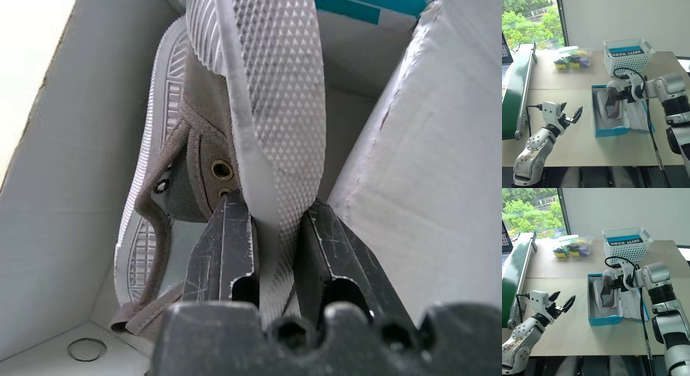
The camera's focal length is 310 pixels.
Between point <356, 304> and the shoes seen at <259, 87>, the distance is five centimetres.
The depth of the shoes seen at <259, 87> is seven centimetres.
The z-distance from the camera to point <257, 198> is seven centimetres.
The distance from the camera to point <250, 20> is six centimetres.
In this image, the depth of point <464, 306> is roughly six centimetres.
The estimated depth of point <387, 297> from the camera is six centimetres.
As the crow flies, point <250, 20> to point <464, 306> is seven centimetres.
